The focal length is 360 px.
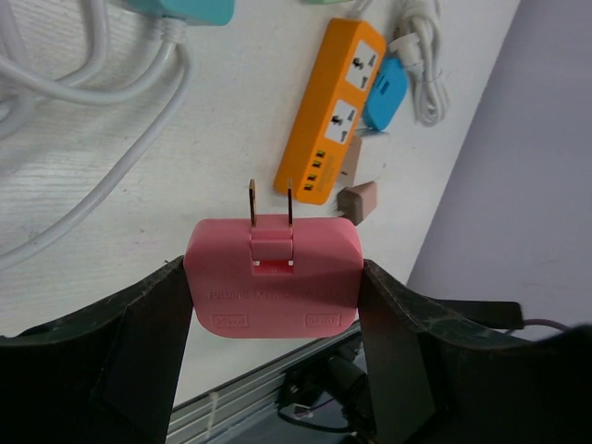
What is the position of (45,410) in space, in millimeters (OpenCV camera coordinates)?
(-41, 31, 60)

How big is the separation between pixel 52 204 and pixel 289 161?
186mm

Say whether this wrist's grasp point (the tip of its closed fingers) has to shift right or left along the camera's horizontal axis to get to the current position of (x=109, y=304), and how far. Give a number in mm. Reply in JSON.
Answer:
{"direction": "left", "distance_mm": 41}

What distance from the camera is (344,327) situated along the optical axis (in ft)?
0.494

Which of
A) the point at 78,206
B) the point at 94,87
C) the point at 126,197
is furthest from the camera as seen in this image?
the point at 126,197

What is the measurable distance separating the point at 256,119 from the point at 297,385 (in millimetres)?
412

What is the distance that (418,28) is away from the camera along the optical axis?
344mm

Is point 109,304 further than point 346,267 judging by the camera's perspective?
No

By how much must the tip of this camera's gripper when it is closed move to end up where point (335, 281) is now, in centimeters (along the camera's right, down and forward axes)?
(2.2, 0.4, -1.5)

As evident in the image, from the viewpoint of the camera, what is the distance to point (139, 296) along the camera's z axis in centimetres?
9.8

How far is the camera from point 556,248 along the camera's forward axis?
608 mm

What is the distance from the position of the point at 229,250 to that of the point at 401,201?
47.7 cm

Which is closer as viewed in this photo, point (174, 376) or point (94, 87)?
point (174, 376)

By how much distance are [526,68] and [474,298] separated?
41.9 centimetres

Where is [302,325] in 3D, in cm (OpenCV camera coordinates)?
(0.5, 4.1, 14.9)

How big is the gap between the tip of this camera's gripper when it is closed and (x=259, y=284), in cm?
1.6

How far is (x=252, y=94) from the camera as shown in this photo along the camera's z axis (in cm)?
27.9

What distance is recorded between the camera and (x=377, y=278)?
4.51 inches

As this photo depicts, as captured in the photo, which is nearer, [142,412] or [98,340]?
[98,340]

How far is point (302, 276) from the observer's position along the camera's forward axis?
0.133 m

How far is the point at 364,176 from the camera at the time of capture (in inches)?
15.53

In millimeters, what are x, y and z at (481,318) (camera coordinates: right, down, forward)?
(153, 74, 287)

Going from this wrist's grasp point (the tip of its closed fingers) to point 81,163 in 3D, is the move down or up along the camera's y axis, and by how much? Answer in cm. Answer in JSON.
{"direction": "up", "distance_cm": 5.3}

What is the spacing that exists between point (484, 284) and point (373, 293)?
67.4 centimetres

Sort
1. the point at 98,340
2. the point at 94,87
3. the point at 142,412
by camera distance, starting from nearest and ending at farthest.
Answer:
the point at 98,340
the point at 142,412
the point at 94,87

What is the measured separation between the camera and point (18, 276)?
0.694ft

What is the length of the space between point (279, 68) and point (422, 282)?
60.3cm
